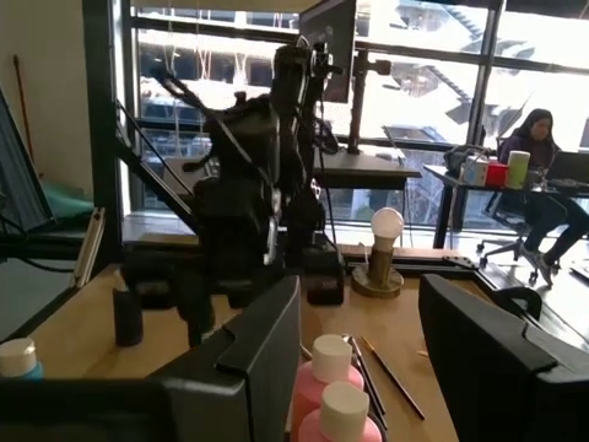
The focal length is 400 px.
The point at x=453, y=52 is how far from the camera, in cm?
341.3 cm
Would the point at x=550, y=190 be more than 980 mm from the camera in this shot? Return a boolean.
true
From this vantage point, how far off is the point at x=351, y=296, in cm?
70.5 cm
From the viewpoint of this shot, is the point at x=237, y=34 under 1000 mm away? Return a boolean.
false
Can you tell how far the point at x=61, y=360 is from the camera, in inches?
19.8 in
